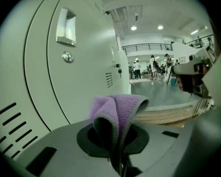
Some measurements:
Input: The lock cylinder @ (67, 57) closer than 30 mm to the lens?
Output: no
Input: Distance of the lock cylinder @ (67, 57) relative to pixel (79, 115) in millimeters?
Output: 107
Input: Tell me the distance from the viewpoint to pixel (79, 115). (in millimeters)
Output: 91
Input: Could you check if pixel (103, 44) is closer to the camera than 400 mm?
Output: yes
